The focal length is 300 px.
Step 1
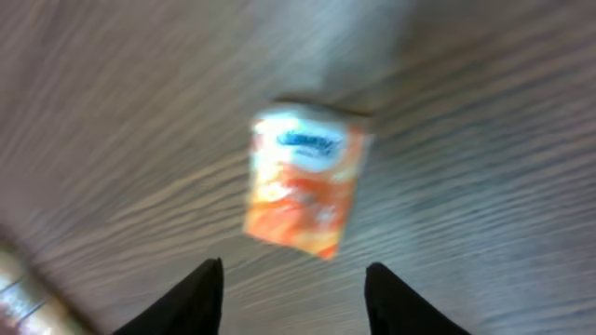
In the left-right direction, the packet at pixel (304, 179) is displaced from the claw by 0.4 cm right.
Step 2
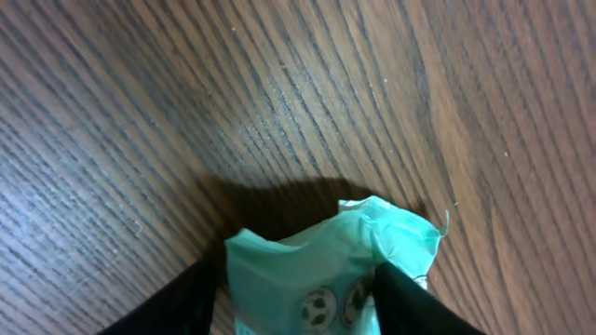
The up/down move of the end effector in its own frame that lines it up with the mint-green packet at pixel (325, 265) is 0.9 cm up.
